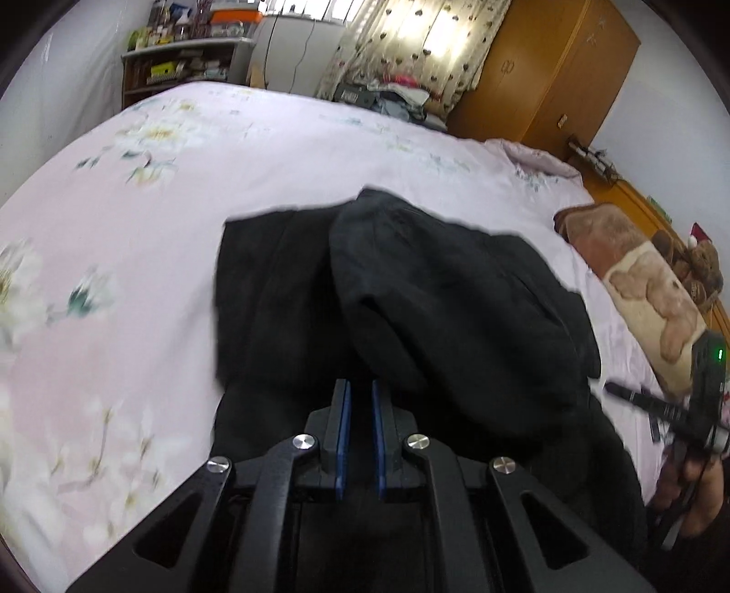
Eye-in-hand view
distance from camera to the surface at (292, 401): 0.16 m.
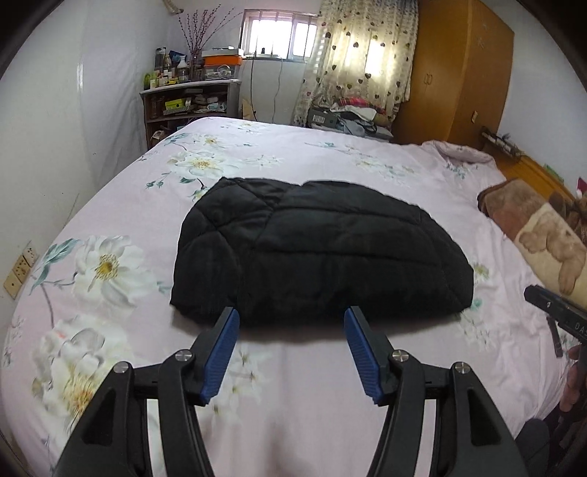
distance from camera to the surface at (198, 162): 0.53 m.
